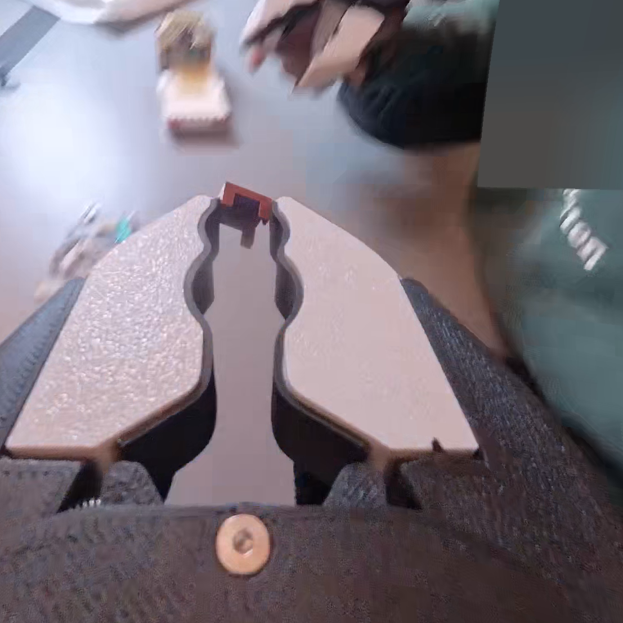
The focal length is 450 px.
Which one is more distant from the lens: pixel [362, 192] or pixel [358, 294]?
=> That would be pixel [362, 192].
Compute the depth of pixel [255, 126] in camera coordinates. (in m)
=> That's 0.476 meters.
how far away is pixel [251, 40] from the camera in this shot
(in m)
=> 0.288 meters or so.
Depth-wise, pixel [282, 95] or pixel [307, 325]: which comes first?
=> Pretty sure it's pixel [307, 325].
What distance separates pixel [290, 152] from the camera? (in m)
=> 0.465 meters, roughly.
